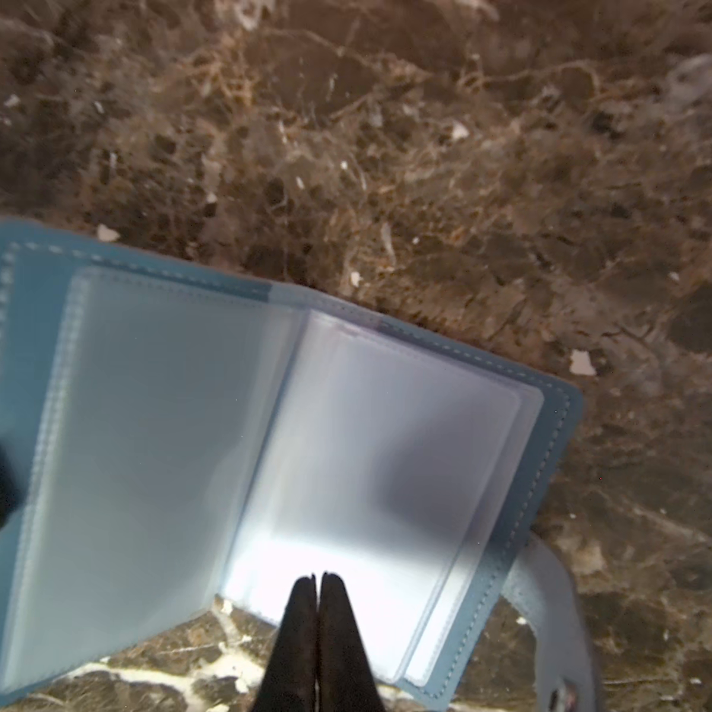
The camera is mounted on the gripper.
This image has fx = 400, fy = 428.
Need the vertical delta between the gripper's pointing axis and the card holder at pixel (x=387, y=480) in gripper coordinates. Give it in mm. Use a full sentence.
The gripper's vertical error to the card holder at pixel (x=387, y=480), expressed in its own frame, is 4 millimeters up.
How far must the jaws travel forward to reach the level of the card holder at pixel (x=387, y=480)? Give it in mm. Use a full sentence.
Projected onto the approach axis, the distance from the fingertips to the card holder at pixel (x=387, y=480) comes to 34 millimeters.
How far does the card holder at pixel (x=387, y=480) sit to either side of the jaws? Give it in mm. Use a full sentence.
For the fingers to line up with the card holder at pixel (x=387, y=480), the hand should shift 24 millimeters to the right.
